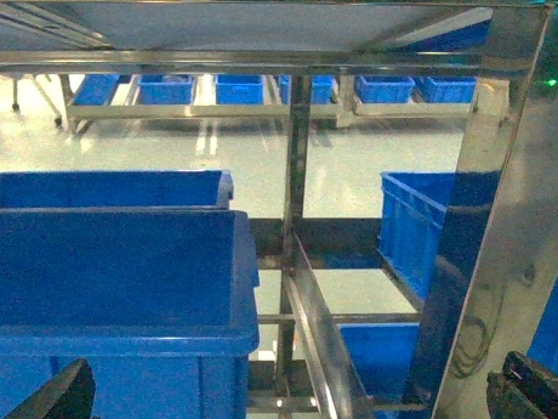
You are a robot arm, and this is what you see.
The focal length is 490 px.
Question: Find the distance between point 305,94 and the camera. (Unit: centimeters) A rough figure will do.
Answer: 91 centimeters.

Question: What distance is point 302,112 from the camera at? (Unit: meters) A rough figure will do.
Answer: 0.92 meters.

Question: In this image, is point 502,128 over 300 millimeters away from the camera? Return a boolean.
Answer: False

